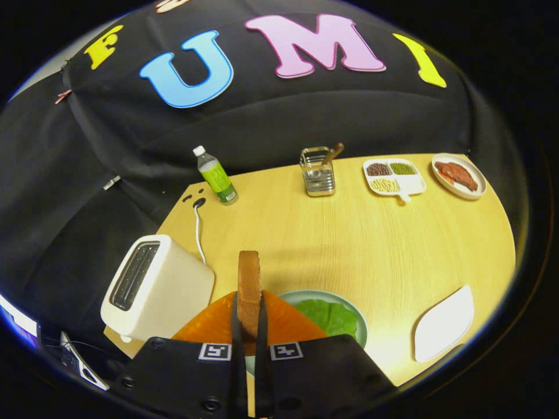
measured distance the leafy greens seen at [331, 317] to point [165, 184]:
0.943 meters.
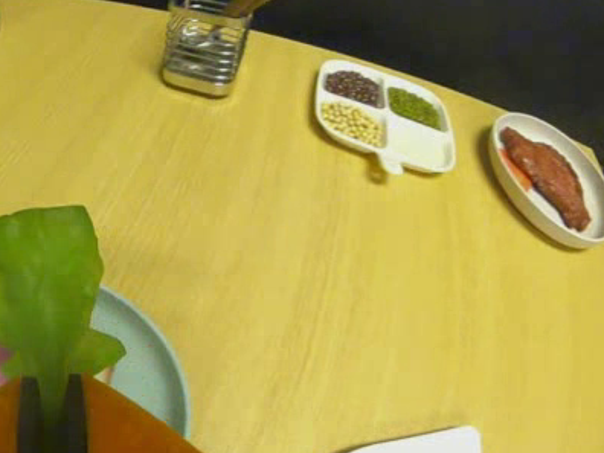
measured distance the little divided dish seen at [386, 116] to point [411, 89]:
0.094 meters.
